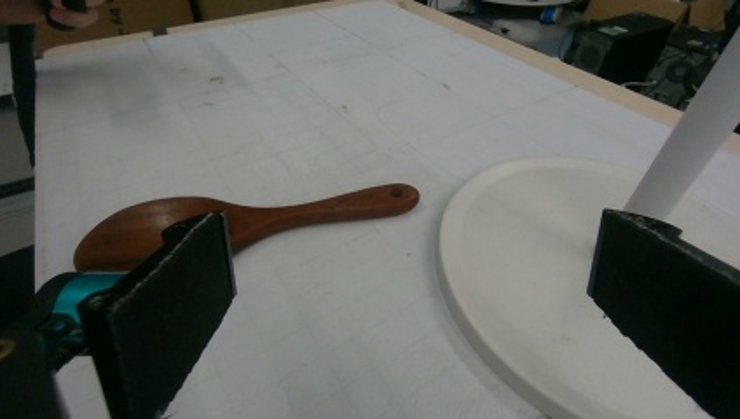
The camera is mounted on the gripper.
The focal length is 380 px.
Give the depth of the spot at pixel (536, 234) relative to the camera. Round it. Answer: 9 in
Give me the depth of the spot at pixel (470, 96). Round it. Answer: 15 in
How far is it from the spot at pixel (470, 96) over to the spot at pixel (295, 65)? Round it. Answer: 8 in
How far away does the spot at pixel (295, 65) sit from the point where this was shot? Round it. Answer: 18 in
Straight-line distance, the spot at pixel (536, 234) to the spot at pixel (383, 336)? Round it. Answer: 4 in
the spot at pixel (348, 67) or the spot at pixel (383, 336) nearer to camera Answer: the spot at pixel (383, 336)
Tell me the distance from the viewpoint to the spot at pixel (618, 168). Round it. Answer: 11 in
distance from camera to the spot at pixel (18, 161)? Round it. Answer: 50 in
